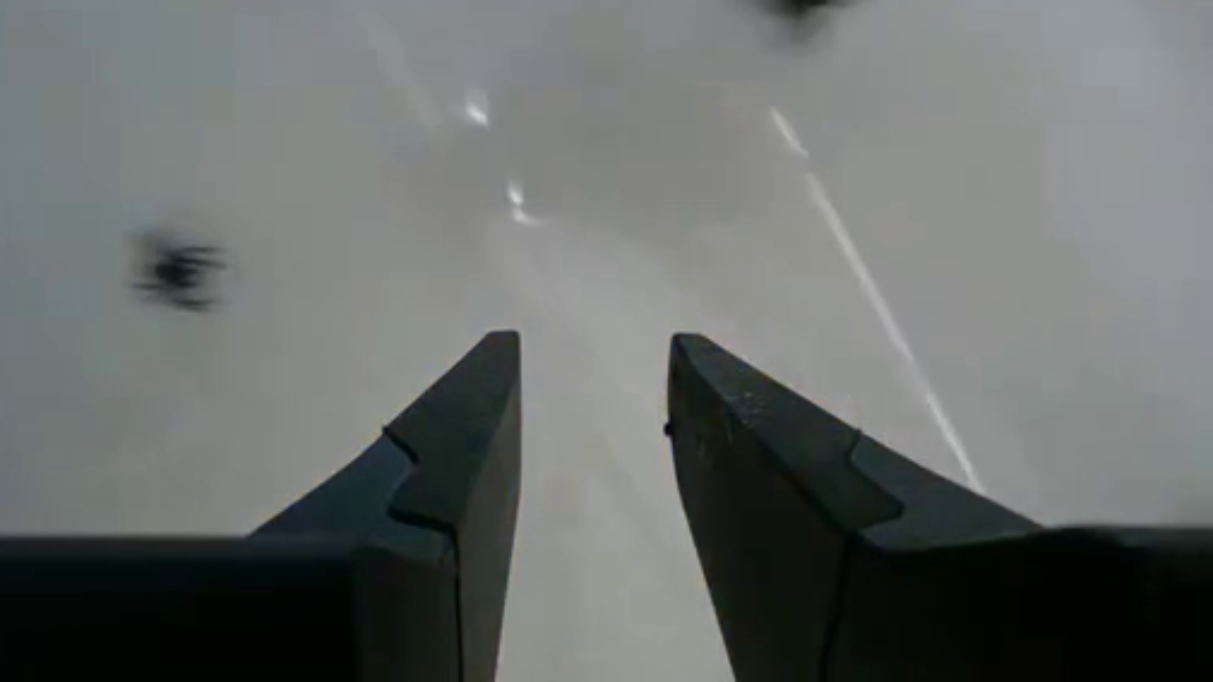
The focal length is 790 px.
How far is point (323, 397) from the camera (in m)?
0.28
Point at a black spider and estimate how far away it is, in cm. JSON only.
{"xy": [176, 265], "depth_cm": 27.1}
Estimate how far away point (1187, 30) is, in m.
0.24
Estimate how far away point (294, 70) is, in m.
0.26
